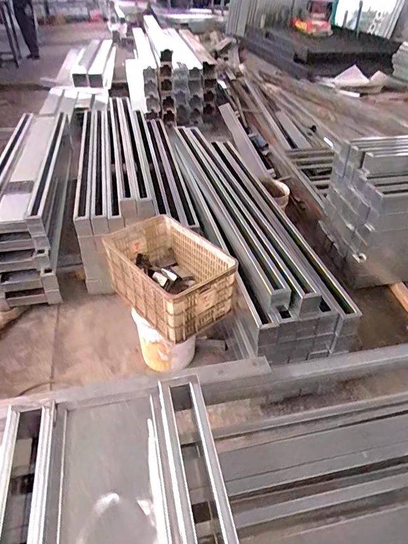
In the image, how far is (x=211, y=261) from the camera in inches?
70.53

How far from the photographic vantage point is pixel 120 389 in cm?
79.0

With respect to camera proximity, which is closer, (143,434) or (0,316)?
(143,434)

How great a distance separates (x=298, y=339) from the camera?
1.546 metres

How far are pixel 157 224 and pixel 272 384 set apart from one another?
4.127 ft

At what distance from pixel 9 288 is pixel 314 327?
5.608 ft

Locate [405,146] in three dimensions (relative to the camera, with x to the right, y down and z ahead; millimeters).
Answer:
(1166, -730, 2243)

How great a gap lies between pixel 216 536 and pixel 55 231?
1.918 metres

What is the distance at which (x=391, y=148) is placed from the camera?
2.292 meters

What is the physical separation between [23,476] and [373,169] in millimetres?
2368

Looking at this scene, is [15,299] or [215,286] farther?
[15,299]

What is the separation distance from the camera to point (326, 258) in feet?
8.812

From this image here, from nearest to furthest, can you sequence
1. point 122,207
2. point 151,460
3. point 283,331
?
point 151,460
point 283,331
point 122,207

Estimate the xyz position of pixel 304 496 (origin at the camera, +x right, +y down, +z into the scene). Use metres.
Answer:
(0.192, 0.430, 0.734)

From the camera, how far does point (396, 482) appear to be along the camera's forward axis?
739mm

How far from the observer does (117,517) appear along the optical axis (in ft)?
2.022

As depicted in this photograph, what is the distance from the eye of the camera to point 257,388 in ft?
2.892

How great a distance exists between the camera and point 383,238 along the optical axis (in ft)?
7.641

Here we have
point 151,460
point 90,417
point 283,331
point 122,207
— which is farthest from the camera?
point 122,207

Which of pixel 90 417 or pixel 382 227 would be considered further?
pixel 382 227

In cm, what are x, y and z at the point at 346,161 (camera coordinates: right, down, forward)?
(89.8, -69.7, 244.2)

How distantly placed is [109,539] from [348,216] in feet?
7.883

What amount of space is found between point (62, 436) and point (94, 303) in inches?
66.18
